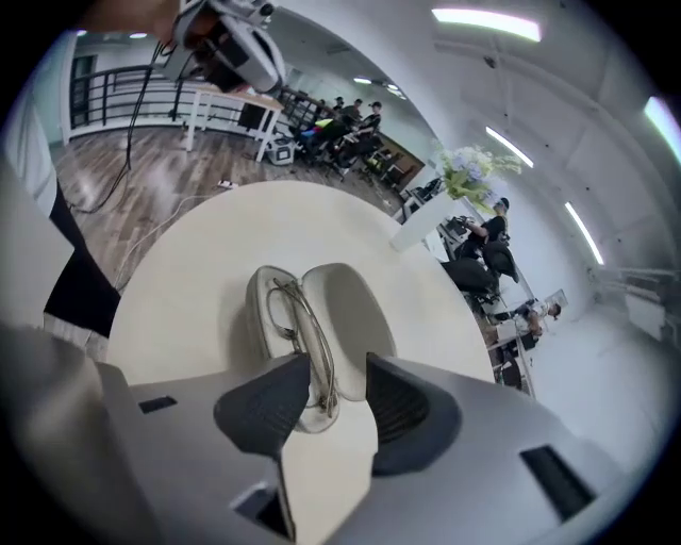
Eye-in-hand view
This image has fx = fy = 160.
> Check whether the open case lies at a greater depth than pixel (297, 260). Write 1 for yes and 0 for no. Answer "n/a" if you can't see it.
0
